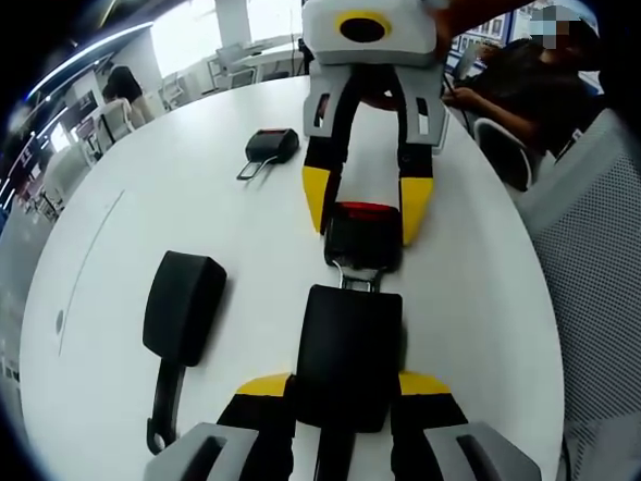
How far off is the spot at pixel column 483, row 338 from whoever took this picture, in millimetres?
113 millimetres
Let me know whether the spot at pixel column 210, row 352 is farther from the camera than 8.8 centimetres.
yes
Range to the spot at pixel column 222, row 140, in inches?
12.0 inches
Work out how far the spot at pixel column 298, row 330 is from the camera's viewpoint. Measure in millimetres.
134 millimetres
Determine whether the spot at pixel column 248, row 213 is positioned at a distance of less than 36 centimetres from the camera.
yes
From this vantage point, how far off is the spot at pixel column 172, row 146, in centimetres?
34.3 centimetres
